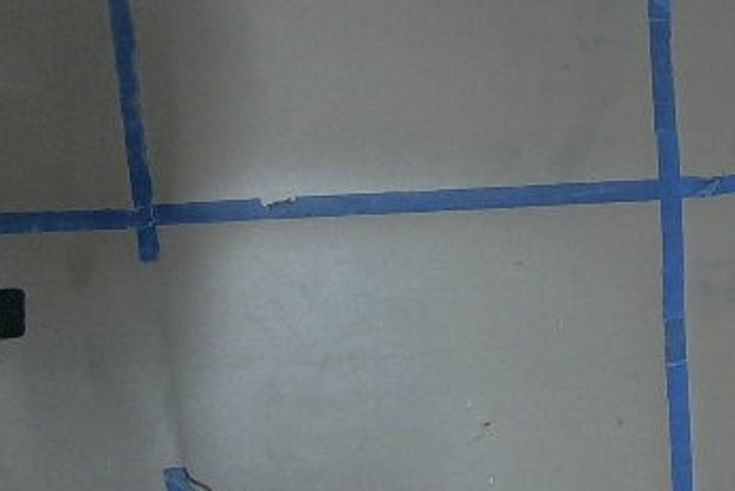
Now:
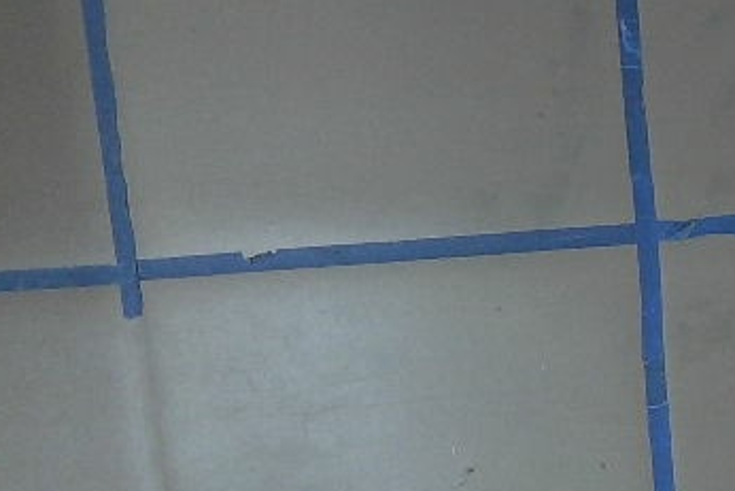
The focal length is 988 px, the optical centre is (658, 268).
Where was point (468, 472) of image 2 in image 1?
[484, 426]
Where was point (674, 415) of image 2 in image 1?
[693, 373]
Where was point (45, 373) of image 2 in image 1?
[60, 316]
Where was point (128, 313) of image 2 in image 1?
[144, 258]
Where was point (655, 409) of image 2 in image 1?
[674, 367]
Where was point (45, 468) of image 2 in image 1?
[58, 413]
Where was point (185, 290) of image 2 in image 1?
[203, 236]
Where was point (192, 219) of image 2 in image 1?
[210, 165]
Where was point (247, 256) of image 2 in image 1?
[266, 202]
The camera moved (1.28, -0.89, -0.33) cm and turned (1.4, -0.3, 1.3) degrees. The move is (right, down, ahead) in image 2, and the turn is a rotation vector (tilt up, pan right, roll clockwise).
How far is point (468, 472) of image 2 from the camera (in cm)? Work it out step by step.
In image 1: (484, 426)
Lens distortion: small
Corrected for the turn = (484, 426) rotated by (-1.4, 0.3, -1.3) degrees = (493, 455)
Disparity in x = 493 - 468 = 25 px
Pixels from centre = 493 - 658 = -165 px
Depth = (focal length × move right - pixels from centre × move ahead) / disparity = (988 × 1.28 - (-165) × (-0.33)) / 25 = (1264.64 - 54.45) / 25 = 1210.19 / 25 = 48.4 cm
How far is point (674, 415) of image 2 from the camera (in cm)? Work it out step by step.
In image 1: (693, 373)
Lens distortion: small
Corrected for the turn = (693, 373) rotated by (-1.4, 0.3, -1.3) degrees = (701, 397)
Disparity in x = 701 - 674 = 27 px
Pixels from centre = 701 - 658 = 43 px
Depth = (focal length × move right - pixels from centre × move ahead) / disparity = (988 × 1.28 - 43 × (-0.33)) / 27 = (1264.64 - (-14.19)) / 27 = 1278.83 / 27 = 47.4 cm
